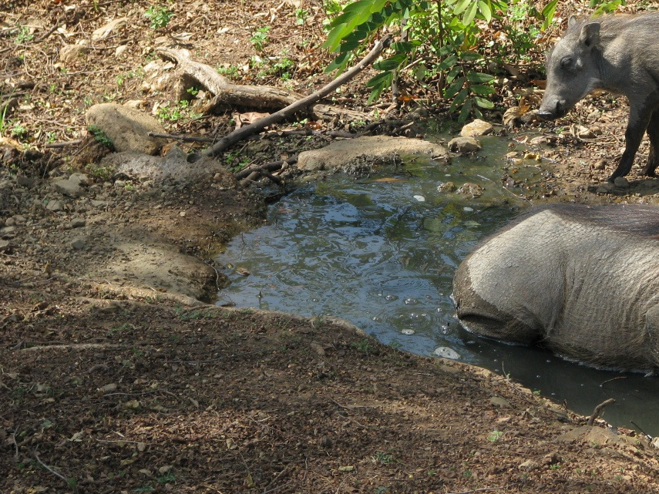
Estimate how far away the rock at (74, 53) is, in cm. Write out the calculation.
Edge pixels: (59, 61), (88, 45)
Actual size ≈ 31.4 cm
Size in the image = sqrt((88 - 59)^2 + (61 - 45)^2) = 33 px
Focal length ≈ 1900 px
Depth = focal length * actual size / size in the image = 1900 * 31.4 / 33 = 1807.9 cm
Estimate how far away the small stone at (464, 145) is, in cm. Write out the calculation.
Edge pixels: (447, 145), (480, 145)
Actual size ≈ 25.4 cm
Size in the image = 480 - 447 = 33 px
Depth = focal length * actual size / size in the image = 1900 * 25.4 / 33 = 1462.4 cm
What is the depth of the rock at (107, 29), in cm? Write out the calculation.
Edge pixels: (91, 38), (126, 19)
Actual size ≈ 39.6 cm
Size in the image = sqrt((126 - 91)^2 + (38 - 19)^2) = 40 px
Depth = focal length * actual size / size in the image = 1900 * 39.6 / 40 = 1881.0 cm
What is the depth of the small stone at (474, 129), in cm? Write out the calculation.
Edge pixels: (459, 133), (492, 126)
Actual size ≈ 27.0 cm
Size in the image = sqrt((492 - 459)^2 + (133 - 126)^2) = 34 px
Depth = focal length * actual size / size in the image = 1900 * 27.0 / 34 = 1508.8 cm
